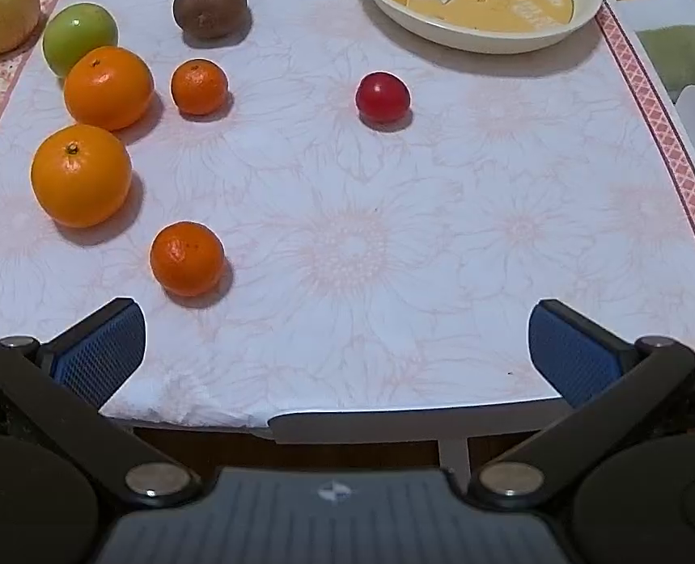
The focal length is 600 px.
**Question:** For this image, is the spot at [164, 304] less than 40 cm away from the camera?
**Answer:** yep

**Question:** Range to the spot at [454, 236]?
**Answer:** around 33 cm

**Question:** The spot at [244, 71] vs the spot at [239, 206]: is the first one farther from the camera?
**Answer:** yep

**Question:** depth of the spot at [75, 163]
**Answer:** around 29 cm

